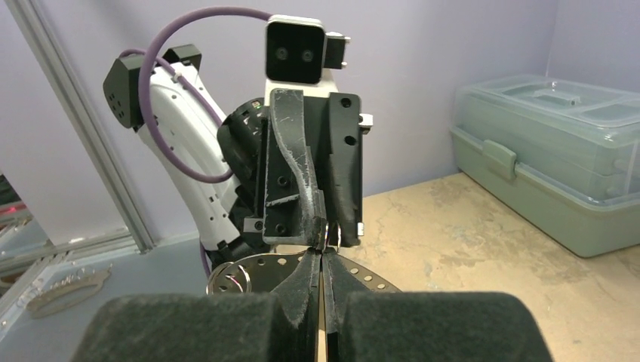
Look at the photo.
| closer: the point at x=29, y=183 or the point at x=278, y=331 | the point at x=278, y=331 |
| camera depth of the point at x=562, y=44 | 74.4 centimetres |
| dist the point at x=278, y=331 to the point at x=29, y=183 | 100.3 centimetres |
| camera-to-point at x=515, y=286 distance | 50.4 centimetres |
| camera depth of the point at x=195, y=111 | 36.4 centimetres |
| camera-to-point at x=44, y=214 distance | 80.3 centimetres |
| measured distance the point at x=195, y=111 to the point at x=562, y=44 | 82.4 centimetres |
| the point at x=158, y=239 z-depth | 78.7 centimetres |
